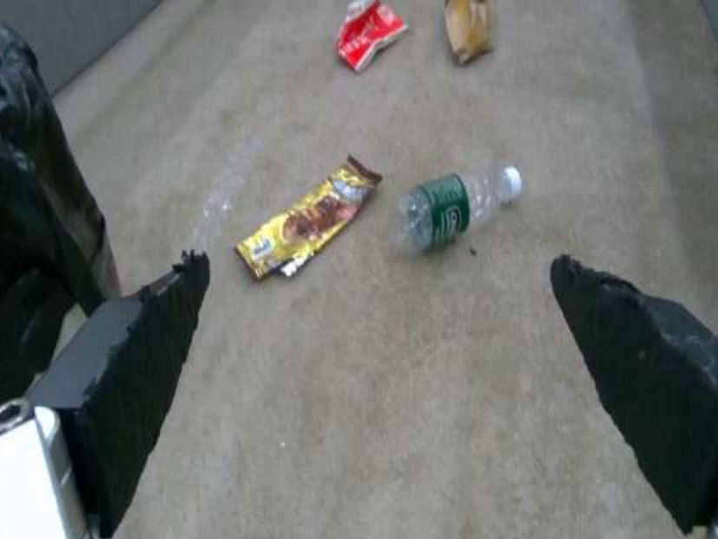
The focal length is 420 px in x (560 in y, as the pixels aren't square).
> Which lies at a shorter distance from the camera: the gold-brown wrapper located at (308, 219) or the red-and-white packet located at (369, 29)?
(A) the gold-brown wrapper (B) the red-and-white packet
(A) the gold-brown wrapper
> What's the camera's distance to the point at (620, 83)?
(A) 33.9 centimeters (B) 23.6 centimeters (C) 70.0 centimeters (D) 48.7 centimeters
(C) 70.0 centimeters
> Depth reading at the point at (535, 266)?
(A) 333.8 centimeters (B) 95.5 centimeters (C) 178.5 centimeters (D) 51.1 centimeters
(D) 51.1 centimeters
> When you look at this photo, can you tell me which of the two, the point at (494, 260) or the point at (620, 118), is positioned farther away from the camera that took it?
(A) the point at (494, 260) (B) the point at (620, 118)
(B) the point at (620, 118)
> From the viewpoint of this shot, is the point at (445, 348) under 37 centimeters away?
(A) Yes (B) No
(B) No
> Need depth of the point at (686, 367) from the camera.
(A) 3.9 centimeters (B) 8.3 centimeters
(B) 8.3 centimeters
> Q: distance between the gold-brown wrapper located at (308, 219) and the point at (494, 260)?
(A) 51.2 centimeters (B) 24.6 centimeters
(B) 24.6 centimeters
